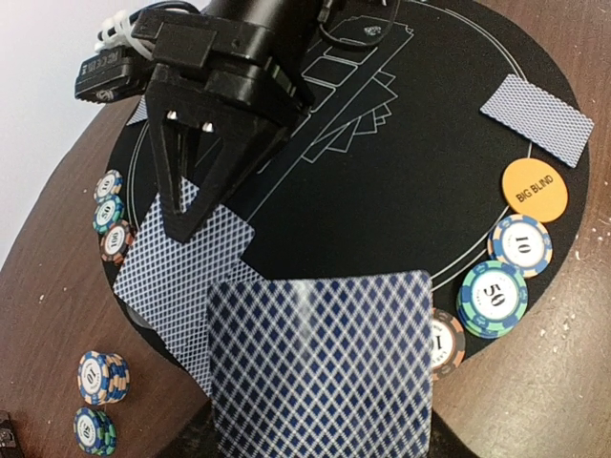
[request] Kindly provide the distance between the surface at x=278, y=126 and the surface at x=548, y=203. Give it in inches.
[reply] Approx. 6.8 in.
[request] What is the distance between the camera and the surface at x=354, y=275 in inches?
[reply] Approx. 7.6 in.
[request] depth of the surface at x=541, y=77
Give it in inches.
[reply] Approx. 8.3 in.
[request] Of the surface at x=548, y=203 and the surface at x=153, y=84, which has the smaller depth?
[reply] The surface at x=153, y=84.
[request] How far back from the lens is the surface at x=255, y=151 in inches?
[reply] Approx. 5.4 in.
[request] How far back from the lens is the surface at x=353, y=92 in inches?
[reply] Approx. 9.9 in.
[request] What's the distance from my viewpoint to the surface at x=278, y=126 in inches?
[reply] Approx. 5.6 in.
